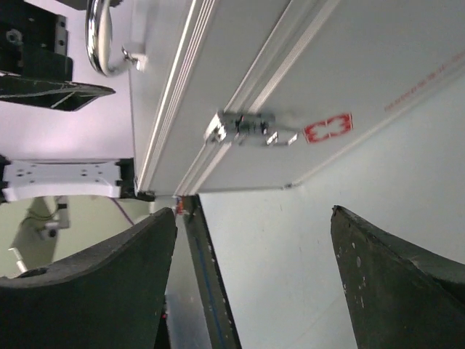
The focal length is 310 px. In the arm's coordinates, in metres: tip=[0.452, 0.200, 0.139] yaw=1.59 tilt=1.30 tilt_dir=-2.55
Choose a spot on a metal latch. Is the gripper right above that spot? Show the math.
Metal latch: at (242, 129)
Going straight down, the gripper lands at: (418, 206)
Gap right in the image ≈ -0.026 m
Gap up in the image ≈ 0.045 m
Image right, in the arm's axes = (cos(yaw), sin(yaw)) = (cos(1.59), sin(1.59)) = (-0.019, 1.000)
Image up, in the arm's axes = (-sin(yaw), cos(yaw)) = (-1.000, -0.019)
Move = gap right × image right + gap up × image up = -0.026 × (-0.019, 1.000) + 0.045 × (-1.000, -0.019) = (-0.045, -0.027) m
Goal = tip + move = (0.452, 0.200) + (-0.045, -0.027) = (0.407, 0.173) m
Length of the move = √((-0.045)² + (-0.027)²) = 0.052 m
Lined up (within 0.02 m)? 0.052 ≥ 0.02, so no
